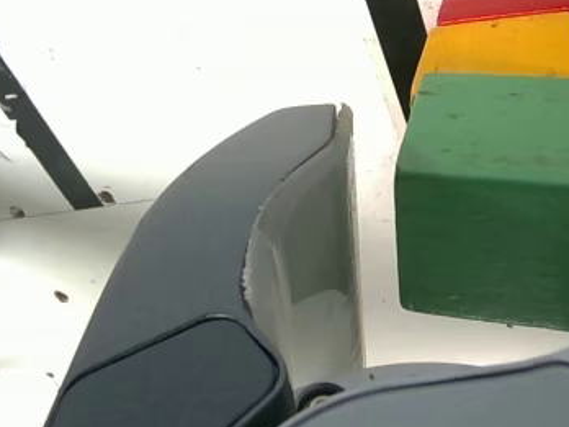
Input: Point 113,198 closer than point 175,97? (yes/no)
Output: no
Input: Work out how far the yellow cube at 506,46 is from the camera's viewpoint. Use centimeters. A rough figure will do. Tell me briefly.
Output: In camera coordinates, the yellow cube at 506,46 has a depth of 16 cm.
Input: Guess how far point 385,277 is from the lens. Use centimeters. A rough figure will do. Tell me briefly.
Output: The estimated depth of point 385,277 from the camera is 31 cm.
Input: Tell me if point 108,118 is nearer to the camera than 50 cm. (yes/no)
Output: yes
